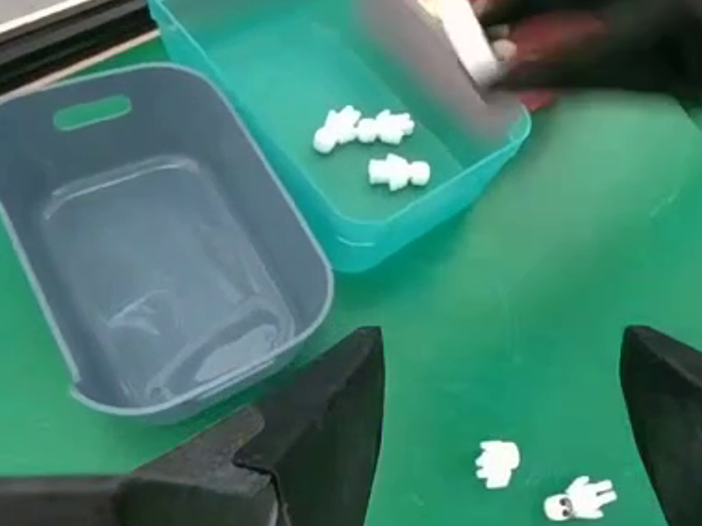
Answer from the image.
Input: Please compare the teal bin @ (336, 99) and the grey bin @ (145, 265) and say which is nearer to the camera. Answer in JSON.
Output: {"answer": "grey bin"}
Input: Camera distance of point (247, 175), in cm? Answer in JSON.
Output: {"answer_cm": 30.0}
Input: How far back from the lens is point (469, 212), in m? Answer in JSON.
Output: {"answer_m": 0.360}
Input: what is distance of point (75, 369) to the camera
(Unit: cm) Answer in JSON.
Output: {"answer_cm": 24.4}
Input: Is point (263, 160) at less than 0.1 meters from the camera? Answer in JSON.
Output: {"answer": false}
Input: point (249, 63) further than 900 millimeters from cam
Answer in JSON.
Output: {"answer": false}
